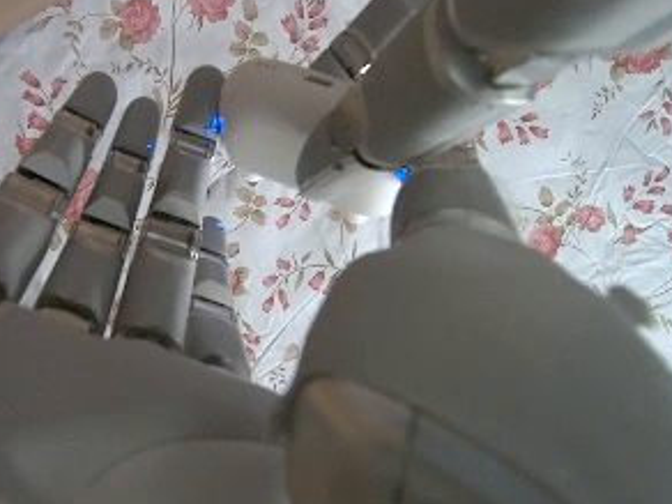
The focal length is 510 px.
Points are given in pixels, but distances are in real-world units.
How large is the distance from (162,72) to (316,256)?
286 millimetres

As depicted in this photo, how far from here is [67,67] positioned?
0.520m

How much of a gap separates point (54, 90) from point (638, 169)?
28.77 inches

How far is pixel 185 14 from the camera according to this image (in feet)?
1.813

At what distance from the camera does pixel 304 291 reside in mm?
680

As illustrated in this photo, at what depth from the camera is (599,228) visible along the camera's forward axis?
77.6 cm

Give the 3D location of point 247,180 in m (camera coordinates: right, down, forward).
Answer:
(-0.110, -0.081, 0.622)

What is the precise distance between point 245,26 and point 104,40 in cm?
16.4

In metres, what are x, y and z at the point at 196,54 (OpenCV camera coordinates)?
(-0.161, -0.214, 0.568)

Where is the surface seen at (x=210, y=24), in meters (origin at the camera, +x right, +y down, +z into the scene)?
(-0.144, -0.244, 0.564)

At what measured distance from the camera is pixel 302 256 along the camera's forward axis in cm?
66.8

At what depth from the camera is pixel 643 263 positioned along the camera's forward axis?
80.5 cm

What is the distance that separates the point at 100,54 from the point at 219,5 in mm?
148

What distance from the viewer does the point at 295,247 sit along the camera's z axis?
663 mm

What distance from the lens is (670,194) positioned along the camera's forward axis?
2.602 feet

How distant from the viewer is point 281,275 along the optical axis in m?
0.664
